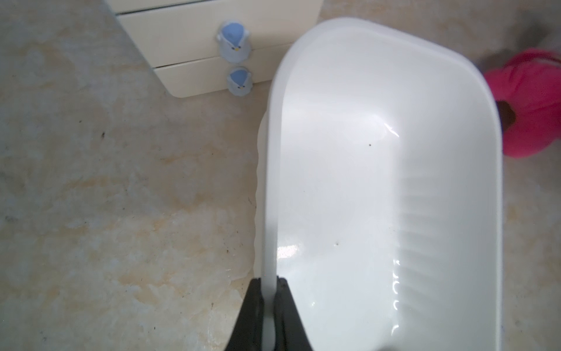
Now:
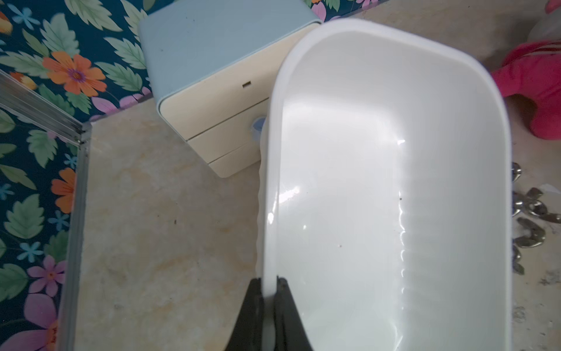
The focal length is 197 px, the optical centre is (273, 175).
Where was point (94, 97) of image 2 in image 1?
out of view
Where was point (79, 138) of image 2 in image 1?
out of view
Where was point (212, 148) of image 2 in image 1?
[159, 45]
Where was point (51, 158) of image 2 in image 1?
out of view
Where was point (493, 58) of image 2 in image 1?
[499, 56]
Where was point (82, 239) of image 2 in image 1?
out of view
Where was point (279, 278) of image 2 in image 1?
on the gripper
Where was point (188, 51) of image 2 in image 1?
out of view
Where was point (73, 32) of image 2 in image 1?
out of view
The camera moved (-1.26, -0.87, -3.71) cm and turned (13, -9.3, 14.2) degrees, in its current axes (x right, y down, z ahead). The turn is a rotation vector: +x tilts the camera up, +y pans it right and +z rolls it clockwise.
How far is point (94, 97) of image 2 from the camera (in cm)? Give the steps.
In image 1: out of view, so can't triangulate
Depth ≈ 43.3 cm
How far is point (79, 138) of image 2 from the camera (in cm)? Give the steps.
In image 1: out of view, so can't triangulate
Depth ≈ 45.2 cm
